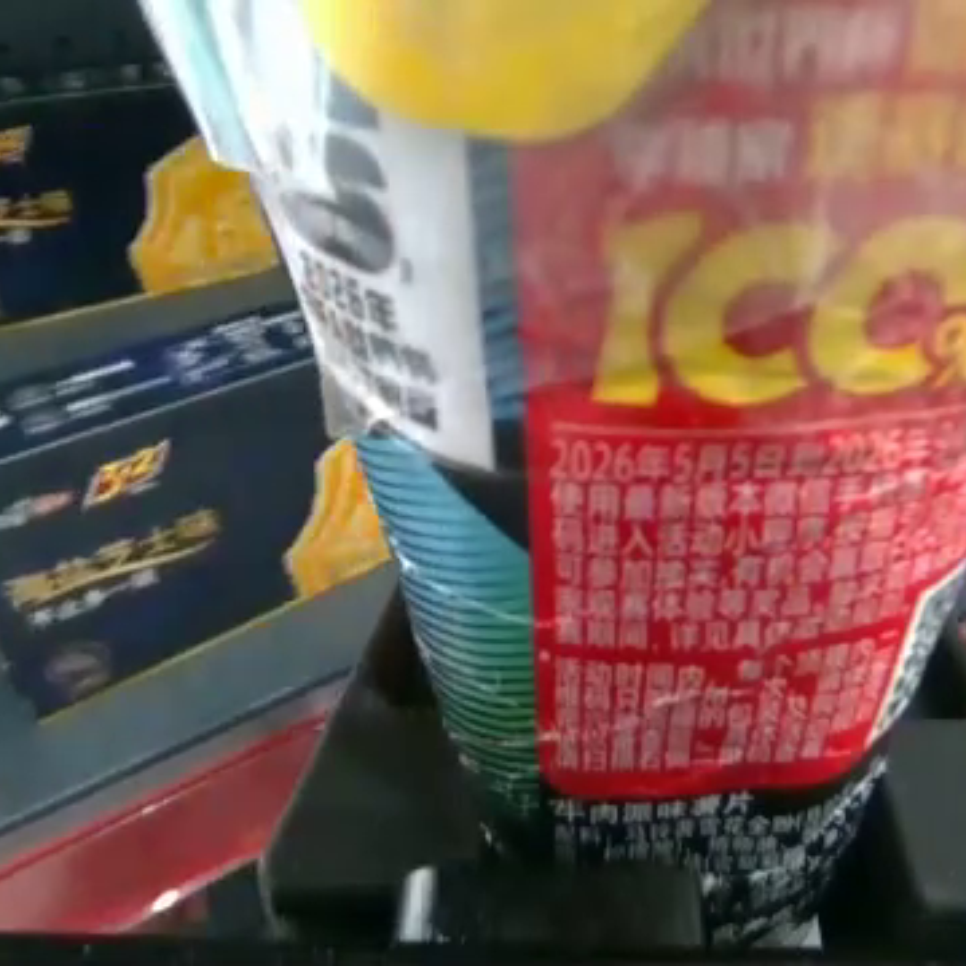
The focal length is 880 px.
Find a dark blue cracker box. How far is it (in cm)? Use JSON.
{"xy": [63, 202], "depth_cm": 38.0}
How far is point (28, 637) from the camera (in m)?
0.236
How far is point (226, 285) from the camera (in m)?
0.437
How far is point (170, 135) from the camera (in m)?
0.389
